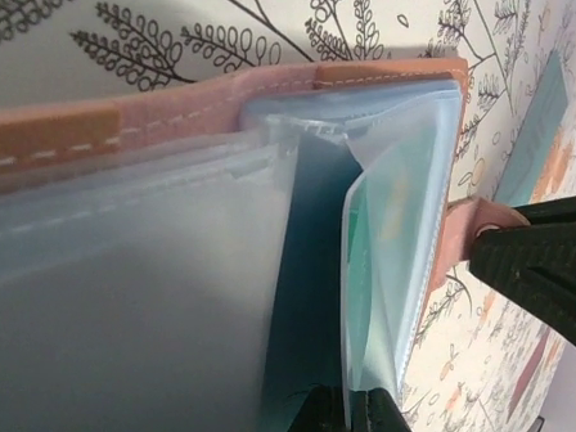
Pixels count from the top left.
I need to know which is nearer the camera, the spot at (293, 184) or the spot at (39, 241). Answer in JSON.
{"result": "spot at (39, 241)"}

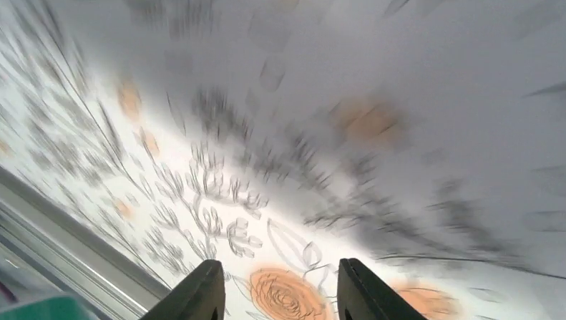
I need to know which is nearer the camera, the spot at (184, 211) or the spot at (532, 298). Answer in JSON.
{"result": "spot at (532, 298)"}

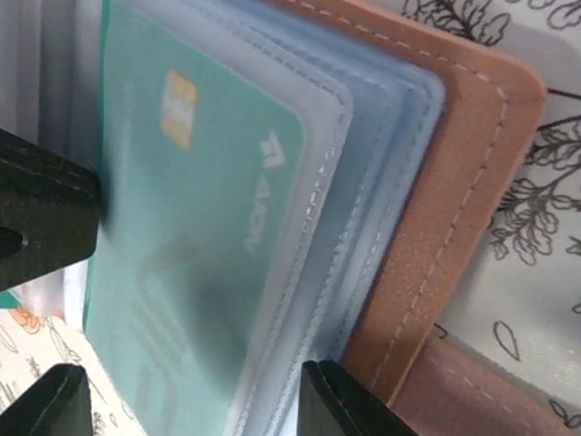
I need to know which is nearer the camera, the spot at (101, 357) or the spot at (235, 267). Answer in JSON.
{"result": "spot at (235, 267)"}

